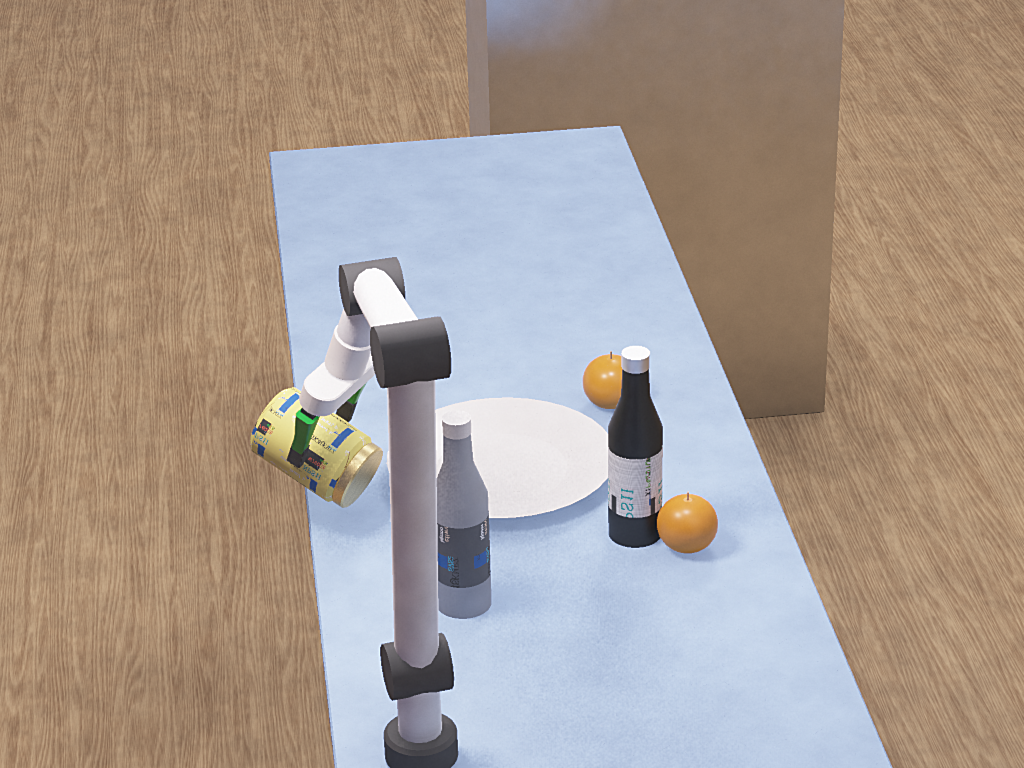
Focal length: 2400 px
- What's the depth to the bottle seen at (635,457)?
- 2.60 m
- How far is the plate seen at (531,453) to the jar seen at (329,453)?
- 0.30 m
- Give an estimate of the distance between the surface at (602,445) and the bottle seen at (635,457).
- 0.22 m
